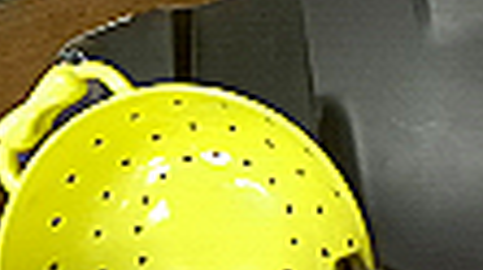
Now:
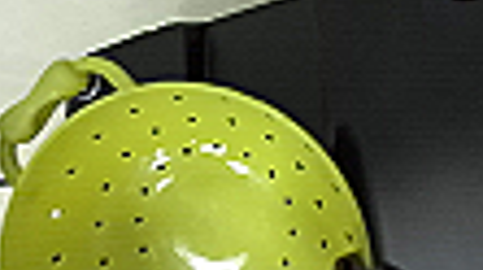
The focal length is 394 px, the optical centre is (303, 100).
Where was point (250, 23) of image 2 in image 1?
[237, 9]
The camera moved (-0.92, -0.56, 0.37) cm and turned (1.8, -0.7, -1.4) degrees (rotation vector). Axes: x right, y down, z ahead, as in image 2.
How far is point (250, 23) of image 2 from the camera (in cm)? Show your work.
Match in image 1: (237, 9)
Lens distortion: small
Corrected for the turn = (237, 9) rotated by (-1.8, 0.7, 1.4) degrees = (244, 21)
Disparity in x = 244 − 250 = -6 px, too small to triangulate
Depth ≈ 56.5 cm
